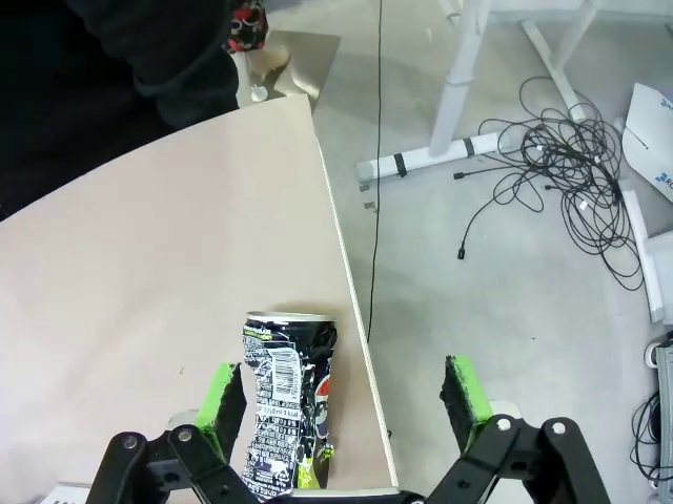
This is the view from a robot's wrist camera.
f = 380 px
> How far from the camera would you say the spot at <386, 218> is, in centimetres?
Roughly 111.1 centimetres from the viewpoint.
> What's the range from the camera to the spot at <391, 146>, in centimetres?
Close to 114.9 centimetres.
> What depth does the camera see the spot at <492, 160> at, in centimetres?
The camera is 109.1 centimetres from the spot at <492, 160>.
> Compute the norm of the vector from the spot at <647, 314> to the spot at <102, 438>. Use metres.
Around 1.413 metres, point to point.
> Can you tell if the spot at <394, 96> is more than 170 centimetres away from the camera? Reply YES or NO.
NO
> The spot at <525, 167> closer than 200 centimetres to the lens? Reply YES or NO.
YES
